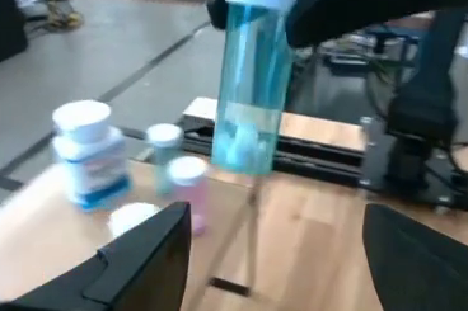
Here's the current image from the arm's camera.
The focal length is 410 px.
Q: Seen from the camera, does reaching the white bottle near [88, 141] from its right put the hand between the pink bottle near [187, 168] and the white bottle near [88, 141]?
A: yes
B: no
A: A
Q: Suppose the white bottle near [88, 141] was accidentally set down in the pink bottle near [187, 168]'s spot. To return it, should it go left or right in this view?
A: right
B: left
A: B
